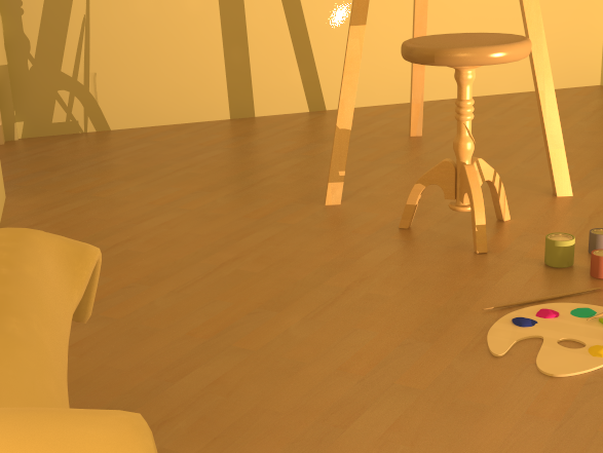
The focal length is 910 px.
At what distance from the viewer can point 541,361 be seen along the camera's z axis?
1.85 metres

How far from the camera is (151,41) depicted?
4248mm

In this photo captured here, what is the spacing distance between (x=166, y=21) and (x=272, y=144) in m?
0.87

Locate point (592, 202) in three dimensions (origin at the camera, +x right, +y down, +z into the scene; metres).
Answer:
(0.91, -0.07, 2.88)

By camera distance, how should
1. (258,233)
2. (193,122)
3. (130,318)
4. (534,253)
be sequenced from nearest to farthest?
(130,318), (534,253), (258,233), (193,122)

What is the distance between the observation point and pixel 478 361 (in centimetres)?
187

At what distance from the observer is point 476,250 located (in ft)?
8.13

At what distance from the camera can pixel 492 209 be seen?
2858 millimetres

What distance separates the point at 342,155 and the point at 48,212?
3.28 ft

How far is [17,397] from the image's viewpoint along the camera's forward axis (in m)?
0.92

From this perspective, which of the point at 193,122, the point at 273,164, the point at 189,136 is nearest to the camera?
the point at 273,164

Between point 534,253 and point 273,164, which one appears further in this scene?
point 273,164

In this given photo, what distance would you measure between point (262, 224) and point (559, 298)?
38.9 inches

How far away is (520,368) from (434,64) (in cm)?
89

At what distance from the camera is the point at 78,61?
4191mm

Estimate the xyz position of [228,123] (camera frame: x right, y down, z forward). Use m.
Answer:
(-0.35, -0.49, 4.34)

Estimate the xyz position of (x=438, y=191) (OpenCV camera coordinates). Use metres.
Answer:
(0.46, -0.12, 3.07)

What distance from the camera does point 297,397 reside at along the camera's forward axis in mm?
1750

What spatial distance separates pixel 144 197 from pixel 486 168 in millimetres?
1199

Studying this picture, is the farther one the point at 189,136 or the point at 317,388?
the point at 189,136

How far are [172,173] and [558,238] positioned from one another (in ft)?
5.32

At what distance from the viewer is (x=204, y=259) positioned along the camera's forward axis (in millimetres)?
2523

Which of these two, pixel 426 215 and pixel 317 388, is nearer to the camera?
pixel 317 388
